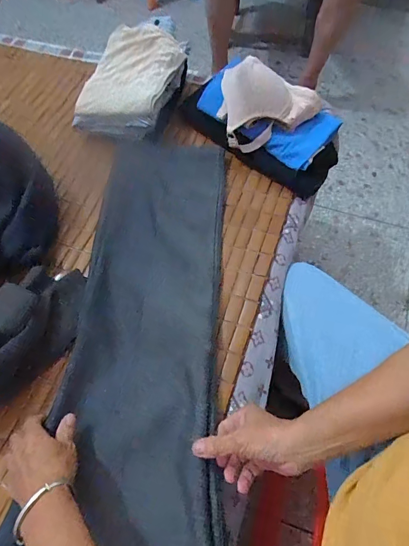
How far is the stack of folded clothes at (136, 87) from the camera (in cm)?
68.9
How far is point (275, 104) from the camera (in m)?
0.590
